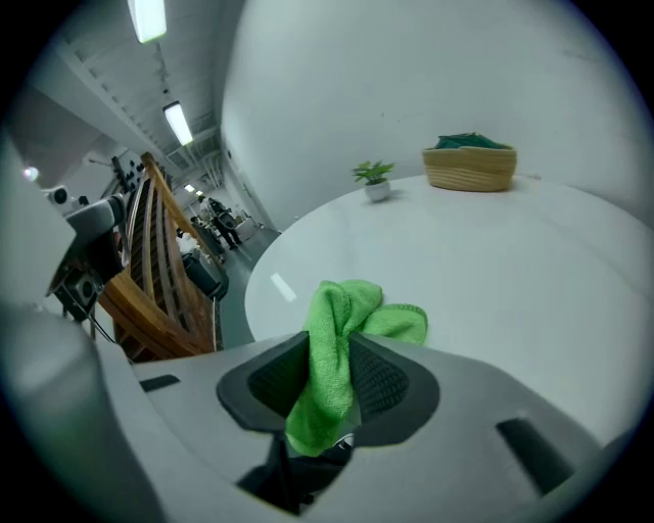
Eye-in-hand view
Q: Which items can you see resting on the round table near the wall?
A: A potted plant and a basket
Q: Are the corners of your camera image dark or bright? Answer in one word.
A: Dark
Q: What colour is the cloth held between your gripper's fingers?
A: Bright green
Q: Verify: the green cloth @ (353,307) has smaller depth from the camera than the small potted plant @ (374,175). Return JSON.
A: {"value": true}
